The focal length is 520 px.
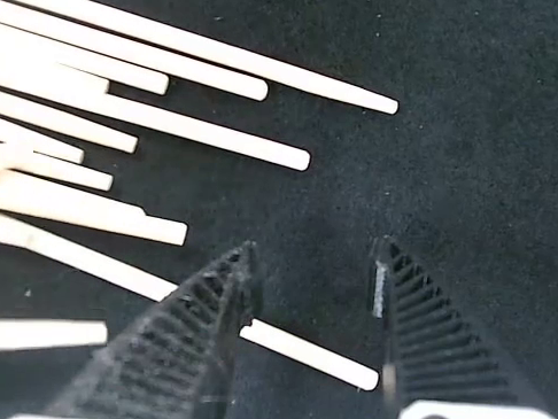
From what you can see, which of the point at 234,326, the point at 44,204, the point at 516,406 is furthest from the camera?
the point at 44,204

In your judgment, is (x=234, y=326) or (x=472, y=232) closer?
(x=234, y=326)

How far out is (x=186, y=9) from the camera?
15.2 centimetres

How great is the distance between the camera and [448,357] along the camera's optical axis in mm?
93

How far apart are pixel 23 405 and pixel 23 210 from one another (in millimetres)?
51

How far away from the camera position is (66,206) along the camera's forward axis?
14.5 cm

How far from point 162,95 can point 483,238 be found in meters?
0.105

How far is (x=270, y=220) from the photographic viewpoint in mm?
151

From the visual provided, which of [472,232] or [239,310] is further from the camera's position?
[472,232]

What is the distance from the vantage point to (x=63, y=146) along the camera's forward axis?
0.145 meters

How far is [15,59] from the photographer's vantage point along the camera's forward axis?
146 millimetres

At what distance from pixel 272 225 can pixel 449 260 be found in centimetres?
5.5

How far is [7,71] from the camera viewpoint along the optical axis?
145 millimetres

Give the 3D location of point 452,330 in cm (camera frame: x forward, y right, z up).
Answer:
(10.0, 3.3, -2.3)

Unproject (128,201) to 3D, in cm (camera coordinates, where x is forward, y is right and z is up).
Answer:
(14.7, -4.2, 0.2)

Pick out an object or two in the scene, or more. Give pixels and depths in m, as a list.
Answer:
- single chopstick (309, 355): 0.151 m
- black table (516, 97): 0.162 m

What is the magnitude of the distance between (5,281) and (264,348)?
72 millimetres

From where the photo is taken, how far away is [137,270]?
0.146 meters
